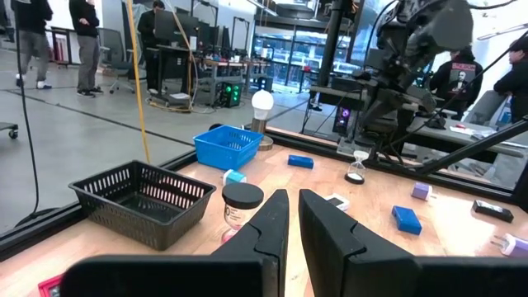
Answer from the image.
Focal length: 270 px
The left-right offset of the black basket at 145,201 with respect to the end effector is 7.8 inches left.
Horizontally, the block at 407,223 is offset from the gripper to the right.
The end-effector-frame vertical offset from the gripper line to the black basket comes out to 6.2 inches down.
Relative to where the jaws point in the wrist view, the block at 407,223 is 8.1 inches down.
